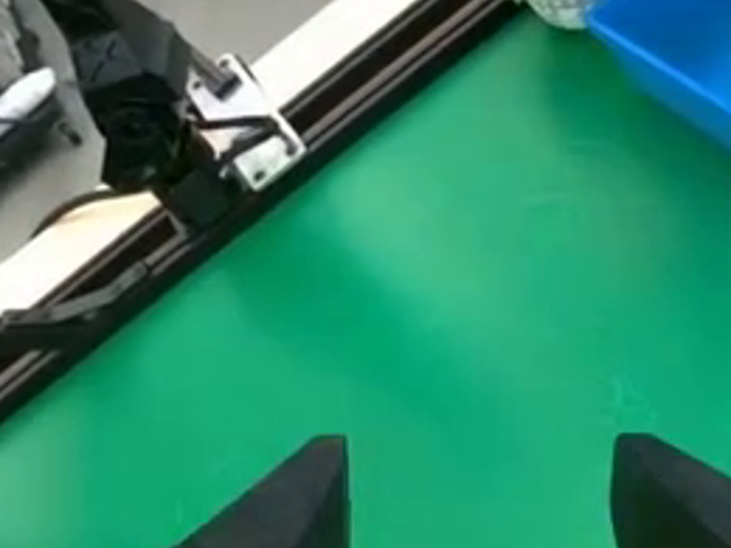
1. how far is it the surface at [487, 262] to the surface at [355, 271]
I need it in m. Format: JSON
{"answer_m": 0.095}
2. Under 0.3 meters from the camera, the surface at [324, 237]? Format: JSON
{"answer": false}
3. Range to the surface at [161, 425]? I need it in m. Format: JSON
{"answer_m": 0.607}
